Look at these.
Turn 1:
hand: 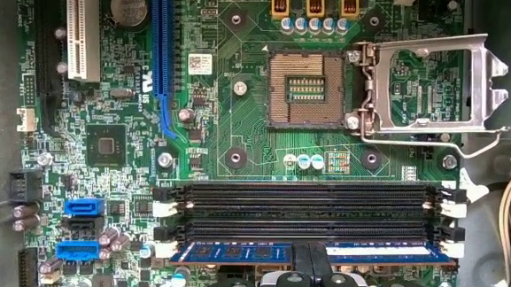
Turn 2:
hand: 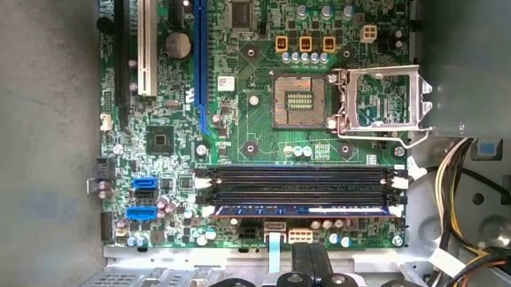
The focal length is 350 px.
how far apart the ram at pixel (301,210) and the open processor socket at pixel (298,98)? 3.4 inches.
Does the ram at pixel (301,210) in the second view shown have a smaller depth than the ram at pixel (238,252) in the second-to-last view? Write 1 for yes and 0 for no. 0
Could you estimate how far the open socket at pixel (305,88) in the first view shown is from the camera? 7.5 inches.
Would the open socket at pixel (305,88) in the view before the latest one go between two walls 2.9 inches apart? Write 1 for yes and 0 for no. 1
